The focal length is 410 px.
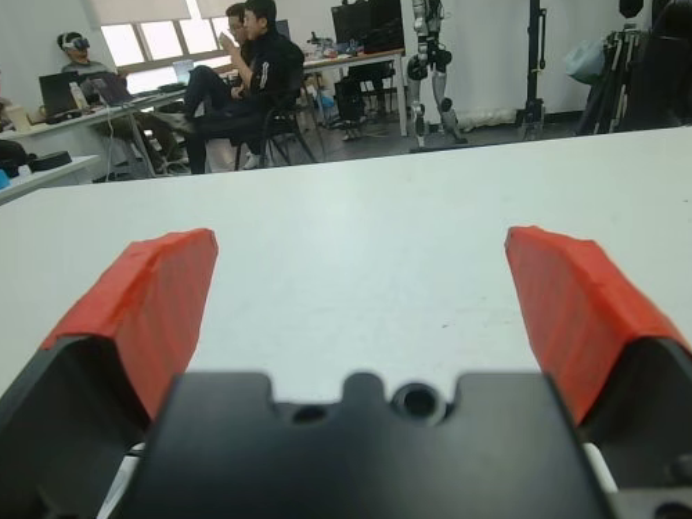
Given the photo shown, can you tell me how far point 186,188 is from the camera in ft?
2.356

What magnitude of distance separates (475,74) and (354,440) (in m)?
3.591

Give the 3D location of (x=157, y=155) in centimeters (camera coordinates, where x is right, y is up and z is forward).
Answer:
(-150.1, 82.3, 336.8)

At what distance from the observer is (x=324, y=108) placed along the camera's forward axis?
3.720 metres

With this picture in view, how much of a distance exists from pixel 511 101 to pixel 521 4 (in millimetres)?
634

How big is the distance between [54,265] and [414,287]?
1.393 ft

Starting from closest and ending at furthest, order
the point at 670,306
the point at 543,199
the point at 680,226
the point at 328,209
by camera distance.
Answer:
the point at 670,306, the point at 680,226, the point at 543,199, the point at 328,209

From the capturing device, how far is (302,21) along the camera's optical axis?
4445 mm

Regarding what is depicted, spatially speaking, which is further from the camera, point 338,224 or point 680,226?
point 338,224

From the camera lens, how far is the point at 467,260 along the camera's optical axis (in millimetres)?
329

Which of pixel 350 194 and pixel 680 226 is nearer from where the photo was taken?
pixel 680 226

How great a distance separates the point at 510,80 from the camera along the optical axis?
123.52 inches

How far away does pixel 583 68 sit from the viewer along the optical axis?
2774 millimetres

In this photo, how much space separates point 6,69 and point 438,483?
404.3 centimetres

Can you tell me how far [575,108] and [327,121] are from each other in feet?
6.565

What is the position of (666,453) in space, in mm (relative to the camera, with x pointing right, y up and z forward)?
(53, -32, 64)

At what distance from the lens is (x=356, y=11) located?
11.880 feet

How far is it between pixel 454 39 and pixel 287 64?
1323mm

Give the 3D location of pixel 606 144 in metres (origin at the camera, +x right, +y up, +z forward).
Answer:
(0.338, 0.149, 0.531)

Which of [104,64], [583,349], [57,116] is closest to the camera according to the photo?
[583,349]

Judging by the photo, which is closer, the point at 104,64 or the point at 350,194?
the point at 350,194

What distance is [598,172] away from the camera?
0.452 meters

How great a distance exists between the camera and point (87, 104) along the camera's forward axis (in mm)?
3161
